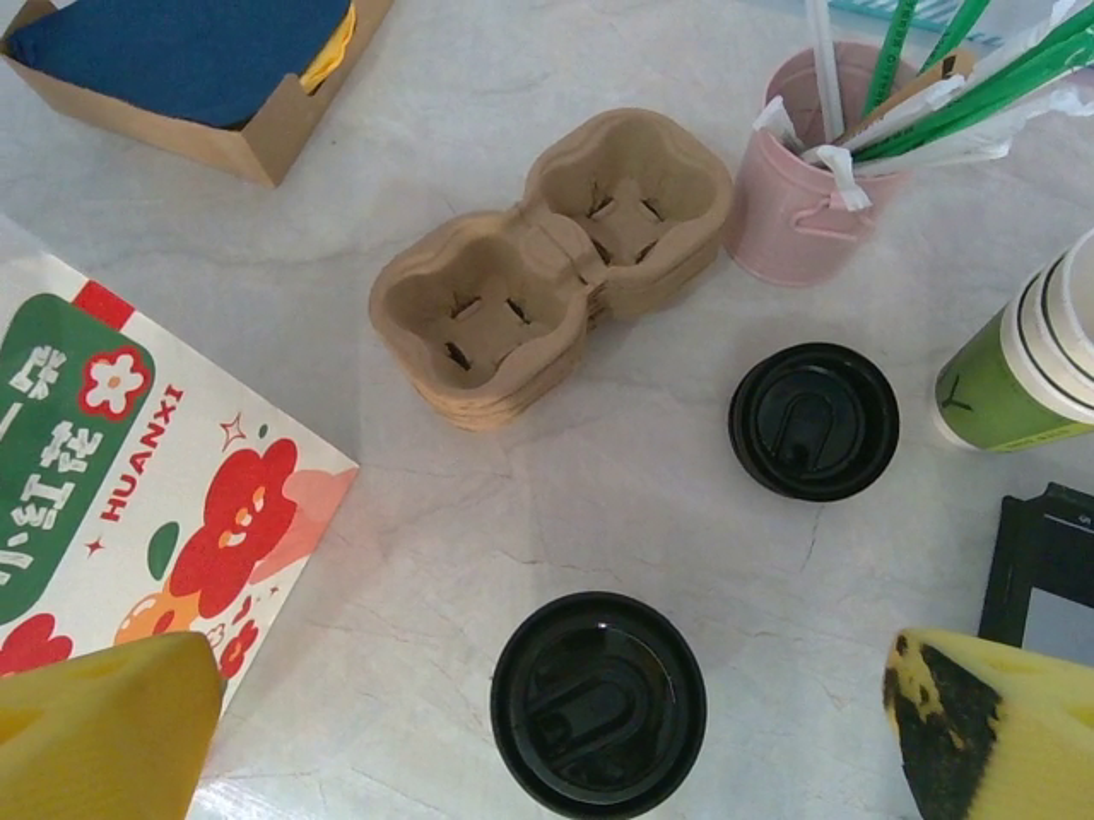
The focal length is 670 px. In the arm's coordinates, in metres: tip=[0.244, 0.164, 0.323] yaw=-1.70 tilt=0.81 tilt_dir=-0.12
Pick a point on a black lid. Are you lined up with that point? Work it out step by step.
Black lid: pixel (599, 696)
Where the gripper would land if it went straight down: (554, 662)
Gap right in the picture ≈ 0.017 m
Gap up in the picture ≈ -0.013 m
Picture right, in the arm's axes = (cos(yaw), sin(yaw)) = (cos(-1.70), sin(-1.70)) = (-0.129, -0.992)
Picture up, in the arm's axes = (-sin(yaw), cos(yaw)) = (0.992, -0.129)
Move = gap right × picture right + gap up × picture up = 0.017 × (-0.129, -0.992) + (-0.013) × (0.992, -0.129) = (-0.015, -0.015) m
Goal = tip + move = (0.244, 0.164) + (-0.015, -0.015) = (0.229, 0.149) m
Length of the move = √((-0.015)² + (-0.015)²) = 0.021 m
Lined up (within 0.02 m)? 0.021 ≥ 0.02, so no
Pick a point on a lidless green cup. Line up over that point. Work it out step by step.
Lidless green cup: pixel (997, 400)
Where the gripper would land if it went straight down: (554, 662)
Gap right in the picture ≈ 0.235 m
Gap up in the picture ≈ 0.125 m
Picture right, in the arm's axes = (cos(yaw), sin(yaw)) = (cos(-1.70), sin(-1.70)) = (-0.129, -0.992)
Picture up, in the arm's axes = (-sin(yaw), cos(yaw)) = (0.992, -0.129)
Move = gap right × picture right + gap up × picture up = 0.235 × (-0.129, -0.992) + 0.125 × (0.992, -0.129) = (0.094, -0.249) m
Goal = tip + move = (0.244, 0.164) + (0.094, -0.249) = (0.338, -0.085) m
Length of the move = √(0.094² + (-0.249)²) = 0.266 m
Already lined up (within 0.02 m)? 0.266 ≥ 0.02, so no
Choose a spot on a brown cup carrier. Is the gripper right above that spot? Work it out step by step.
Brown cup carrier: pixel (484, 311)
Where the gripper would land if it went straight down: (554, 662)
Gap right in the picture ≈ -0.039 m
Gap up in the picture ≈ 0.200 m
Picture right, in the arm's axes = (cos(yaw), sin(yaw)) = (cos(-1.70), sin(-1.70)) = (-0.129, -0.992)
Picture up, in the arm's axes = (-sin(yaw), cos(yaw)) = (0.992, -0.129)
Move = gap right × picture right + gap up × picture up = -0.039 × (-0.129, -0.992) + 0.200 × (0.992, -0.129) = (0.203, 0.013) m
Goal = tip + move = (0.244, 0.164) + (0.203, 0.013) = (0.447, 0.177) m
Length of the move = √(0.203² + 0.013²) = 0.203 m
Lined up (within 0.02 m)? 0.203 ≥ 0.02, so no
